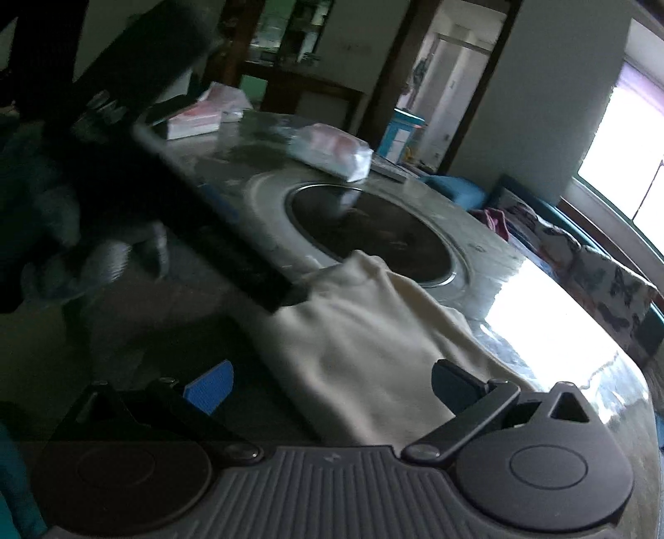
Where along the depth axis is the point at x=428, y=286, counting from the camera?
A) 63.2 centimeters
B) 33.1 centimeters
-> B
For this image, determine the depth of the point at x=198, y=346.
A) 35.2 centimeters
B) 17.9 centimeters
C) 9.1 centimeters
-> B
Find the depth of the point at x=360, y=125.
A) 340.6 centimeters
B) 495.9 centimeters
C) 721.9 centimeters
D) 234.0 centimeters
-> D
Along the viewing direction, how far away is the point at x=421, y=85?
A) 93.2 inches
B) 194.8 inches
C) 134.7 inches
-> C
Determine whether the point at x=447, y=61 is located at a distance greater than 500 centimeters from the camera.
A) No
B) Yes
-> A
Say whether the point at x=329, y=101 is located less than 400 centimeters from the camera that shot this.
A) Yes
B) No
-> A
